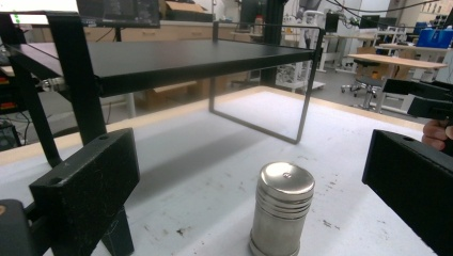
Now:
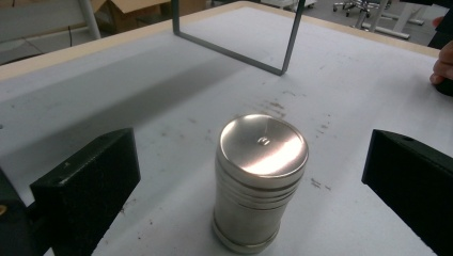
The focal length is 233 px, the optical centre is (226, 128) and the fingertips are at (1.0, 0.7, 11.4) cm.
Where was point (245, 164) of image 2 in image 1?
[277, 186]
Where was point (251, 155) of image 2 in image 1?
[280, 182]
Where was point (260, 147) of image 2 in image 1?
[285, 179]
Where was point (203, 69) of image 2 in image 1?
[233, 138]
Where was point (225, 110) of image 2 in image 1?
[253, 168]
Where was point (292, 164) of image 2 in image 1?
[305, 187]
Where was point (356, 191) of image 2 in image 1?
[360, 231]
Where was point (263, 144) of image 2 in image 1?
[287, 177]
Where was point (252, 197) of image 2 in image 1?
[282, 209]
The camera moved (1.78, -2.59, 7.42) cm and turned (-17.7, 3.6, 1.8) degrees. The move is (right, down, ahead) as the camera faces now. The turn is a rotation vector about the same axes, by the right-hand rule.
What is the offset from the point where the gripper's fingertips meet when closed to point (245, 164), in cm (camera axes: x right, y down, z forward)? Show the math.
Match in image 1: (277, 186)
Lens distortion: small
With the camera's turn undone = (277, 186) rotated by (17.7, -3.6, -1.8) degrees = (261, 111)
Parallax in y = 111 − 164 = -53 px
Pixels from centre = 111 − 128 = -17 px
Depth = (focal length × move down − pixels from centre × move ahead) / parallax = (233 × (-2.59) − (-17) × 7.42) / (-53) = (-603.47 − (-126.14)) / (-53) = -477.33 / (-53) = 9.0 cm
Right of the camera = (x − centre x) × depth / focal length = (245 − 226) × 9.0 / 233 = 0.7 cm
Down from the camera = (y − centre y) × depth / focal length = (164 − 128) × 9.0 / 233 = 1.4 cm
Offset = (right, down, depth) − fingertips = (0.7, 1.4, 9.0) − (1.0, 0.7, 11.4) = (-0.3, 0.7, -2.4) cm
Would the fingertips close on that exact spot? yes
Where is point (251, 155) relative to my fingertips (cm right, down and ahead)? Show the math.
Match in image 1: (280, 182)
Lens distortion: small
With the camera's turn undone = (280, 182) rotated by (17.7, -3.6, -1.8) degrees = (264, 107)
Parallax in y = 107 − 155 = -48 px
Pixels from centre = 107 − 128 = -21 px
Depth = (focal length × move down − pixels from centre × move ahead) / parallax = (233 × (-2.59) − (-21) × 7.42) / (-48) = (-603.47 − (-155.82)) / (-48) = -447.65 / (-48) = 9.3 cm
Right of the camera = (x − centre x) × depth / focal length = (251 − 226) × 9.3 / 233 = 1.0 cm
Down from the camera = (y − centre y) × depth / focal length = (155 − 128) × 9.3 / 233 = 1.1 cm
Offset = (right, down, depth) − fingertips = (1.0, 1.1, 9.3) − (1.0, 0.7, 11.4) = (0.0, 0.4, -2.1) cm
Would the fingertips close on that exact spot? yes
